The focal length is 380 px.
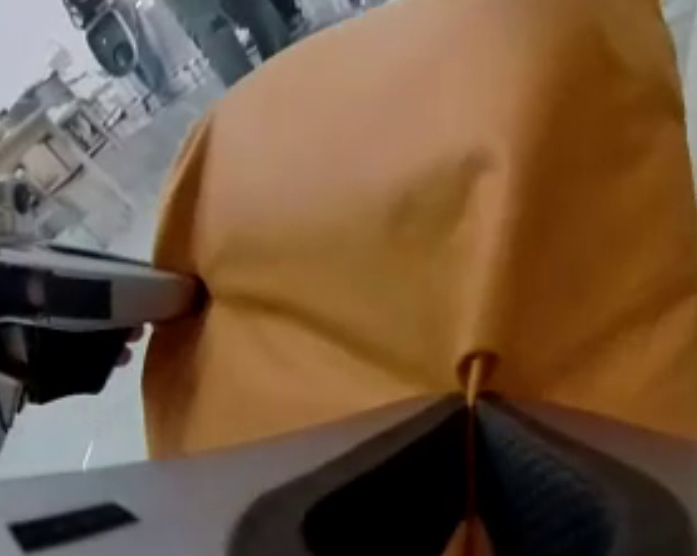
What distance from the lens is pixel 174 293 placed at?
0.652ft

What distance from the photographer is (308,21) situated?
1.863 meters

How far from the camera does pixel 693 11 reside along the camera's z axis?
18.8cm

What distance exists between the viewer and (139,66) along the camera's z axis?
2.537m

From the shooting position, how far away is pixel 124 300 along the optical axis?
0.180 meters

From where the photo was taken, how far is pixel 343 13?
67.04 inches

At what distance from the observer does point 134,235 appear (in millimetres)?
1948
